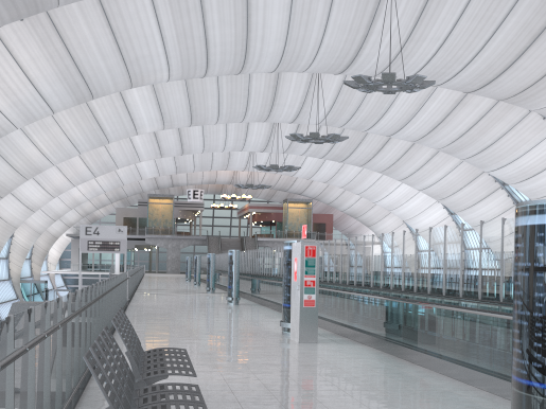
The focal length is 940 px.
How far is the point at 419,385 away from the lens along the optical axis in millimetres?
11012

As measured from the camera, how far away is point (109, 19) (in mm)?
42397

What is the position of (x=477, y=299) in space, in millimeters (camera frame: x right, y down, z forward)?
(3269, 1516, 14890)

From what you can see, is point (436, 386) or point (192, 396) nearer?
point (192, 396)

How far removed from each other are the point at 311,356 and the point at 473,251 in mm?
3650

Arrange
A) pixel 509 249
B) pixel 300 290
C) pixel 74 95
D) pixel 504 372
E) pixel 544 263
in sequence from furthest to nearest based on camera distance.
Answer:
pixel 74 95 > pixel 300 290 > pixel 509 249 > pixel 504 372 > pixel 544 263

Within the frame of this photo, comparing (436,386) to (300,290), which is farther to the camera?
(300,290)

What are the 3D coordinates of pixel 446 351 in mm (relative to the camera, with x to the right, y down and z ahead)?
(2314, 1954, 12377)

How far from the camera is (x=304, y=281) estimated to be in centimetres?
1681

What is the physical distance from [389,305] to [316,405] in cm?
639

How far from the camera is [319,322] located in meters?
21.2

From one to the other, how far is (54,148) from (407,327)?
52.3 metres

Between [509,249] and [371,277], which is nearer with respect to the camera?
[509,249]

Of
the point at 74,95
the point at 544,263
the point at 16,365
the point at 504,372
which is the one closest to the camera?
the point at 16,365

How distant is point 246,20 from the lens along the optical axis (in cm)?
4414

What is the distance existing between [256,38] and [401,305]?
106ft

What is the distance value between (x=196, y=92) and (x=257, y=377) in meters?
51.9

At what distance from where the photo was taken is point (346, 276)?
26358mm

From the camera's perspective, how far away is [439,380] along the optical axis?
11.5m

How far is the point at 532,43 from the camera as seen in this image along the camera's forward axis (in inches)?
1805

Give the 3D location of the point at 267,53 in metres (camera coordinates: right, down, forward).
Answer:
(-0.25, -7.50, 47.35)

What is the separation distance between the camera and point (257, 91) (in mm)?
63111

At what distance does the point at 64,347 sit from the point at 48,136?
54.9 m
